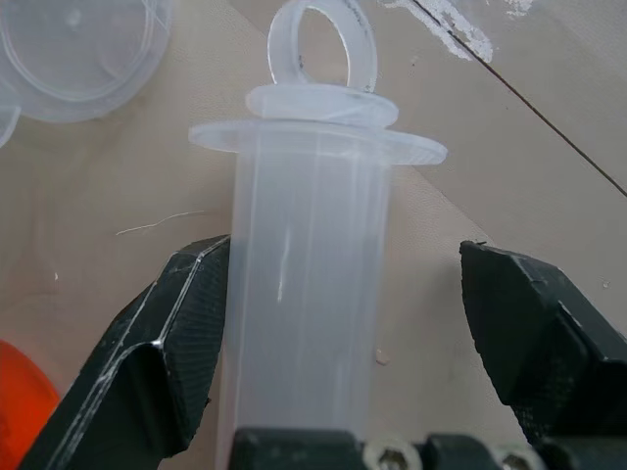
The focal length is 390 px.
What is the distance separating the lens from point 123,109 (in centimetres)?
10.8

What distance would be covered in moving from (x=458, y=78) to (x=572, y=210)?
0.050 m

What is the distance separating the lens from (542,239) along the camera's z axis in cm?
11.1

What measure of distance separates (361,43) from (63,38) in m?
0.079

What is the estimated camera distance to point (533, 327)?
70mm

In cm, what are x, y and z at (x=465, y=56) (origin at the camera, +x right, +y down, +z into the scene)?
(4.6, -5.2, 11.2)

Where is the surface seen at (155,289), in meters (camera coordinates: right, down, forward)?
(-0.027, 0.010, 0.070)

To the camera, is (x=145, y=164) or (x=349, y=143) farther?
(x=145, y=164)

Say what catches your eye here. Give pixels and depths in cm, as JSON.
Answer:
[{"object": "syringe", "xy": [309, 295], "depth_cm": 8.0}]

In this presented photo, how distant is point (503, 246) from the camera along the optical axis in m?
0.111

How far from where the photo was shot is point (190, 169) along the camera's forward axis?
0.353 feet

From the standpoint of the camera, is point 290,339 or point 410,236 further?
point 410,236

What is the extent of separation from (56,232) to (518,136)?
134mm

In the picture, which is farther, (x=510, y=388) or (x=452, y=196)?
(x=452, y=196)

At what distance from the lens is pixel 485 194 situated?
0.363 ft

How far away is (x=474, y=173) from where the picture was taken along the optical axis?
0.111m

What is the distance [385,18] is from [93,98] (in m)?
0.085

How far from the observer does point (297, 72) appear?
0.090 m
